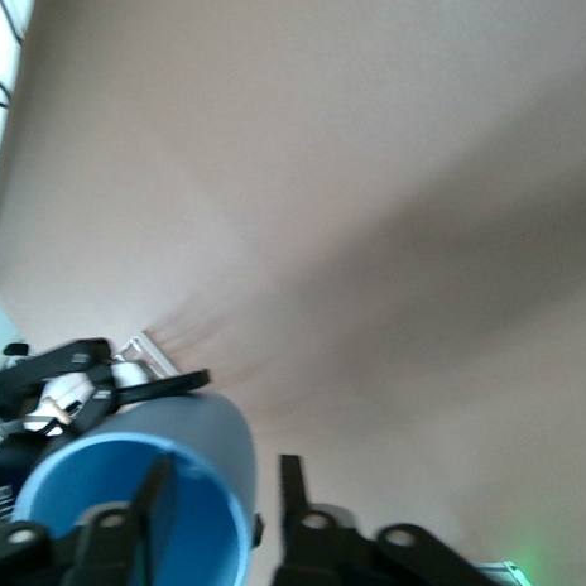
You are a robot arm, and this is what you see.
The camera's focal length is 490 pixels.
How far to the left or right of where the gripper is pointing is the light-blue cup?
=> 13 mm left.
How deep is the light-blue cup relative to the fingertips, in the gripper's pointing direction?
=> About 30 mm.
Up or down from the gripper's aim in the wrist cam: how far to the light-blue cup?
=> 7 mm up.
